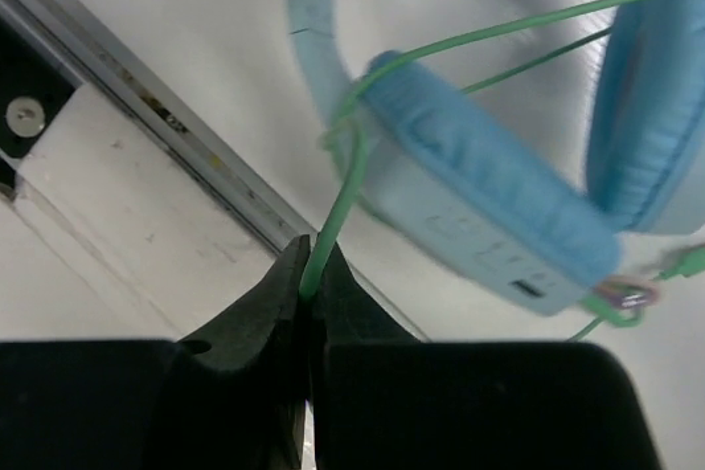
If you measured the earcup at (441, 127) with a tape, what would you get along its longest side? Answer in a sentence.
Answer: The longest visible dimension of the earcup at (441, 127) is 11.9 cm.
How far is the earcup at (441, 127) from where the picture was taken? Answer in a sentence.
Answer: The earcup at (441, 127) appears at a camera distance of 18.1 cm.
